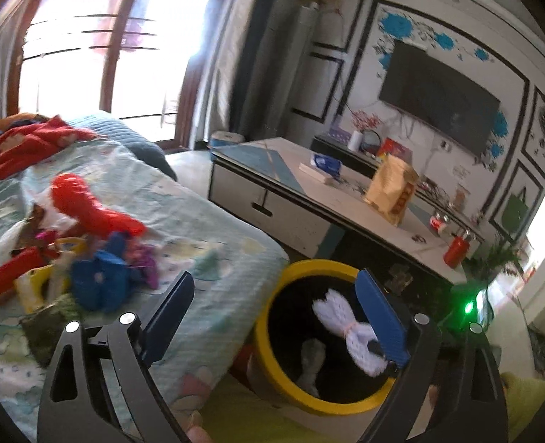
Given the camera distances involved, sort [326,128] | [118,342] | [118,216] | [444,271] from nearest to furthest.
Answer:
[118,342], [118,216], [444,271], [326,128]

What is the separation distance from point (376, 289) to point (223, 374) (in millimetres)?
174

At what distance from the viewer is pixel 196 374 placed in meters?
0.147

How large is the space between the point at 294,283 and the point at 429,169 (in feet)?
7.185

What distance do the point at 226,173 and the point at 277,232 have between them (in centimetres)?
34.6

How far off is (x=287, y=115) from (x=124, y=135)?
191.9cm

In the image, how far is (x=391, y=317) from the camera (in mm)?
72

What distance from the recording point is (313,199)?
2.644 ft

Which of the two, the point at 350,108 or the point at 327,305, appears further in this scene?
the point at 350,108

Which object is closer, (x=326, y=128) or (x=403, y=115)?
(x=403, y=115)

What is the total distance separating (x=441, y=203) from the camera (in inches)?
61.59

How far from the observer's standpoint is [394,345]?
65 millimetres

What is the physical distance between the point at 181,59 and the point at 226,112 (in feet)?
2.322

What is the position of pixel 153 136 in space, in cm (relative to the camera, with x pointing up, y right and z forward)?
(79.2, -111.9, 172.6)

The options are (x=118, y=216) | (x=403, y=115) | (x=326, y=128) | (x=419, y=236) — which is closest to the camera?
(x=118, y=216)

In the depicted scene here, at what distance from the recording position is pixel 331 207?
2.614 feet

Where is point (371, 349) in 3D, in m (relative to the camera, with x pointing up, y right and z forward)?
(-0.161, 0.123, 0.219)

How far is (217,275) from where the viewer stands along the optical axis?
0.780ft

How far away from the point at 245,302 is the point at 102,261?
0.500 feet

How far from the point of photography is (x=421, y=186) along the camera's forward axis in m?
1.711

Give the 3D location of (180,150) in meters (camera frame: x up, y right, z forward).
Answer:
(0.701, -0.909, 1.956)

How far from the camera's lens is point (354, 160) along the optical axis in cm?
182.9

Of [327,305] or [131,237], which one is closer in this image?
[131,237]
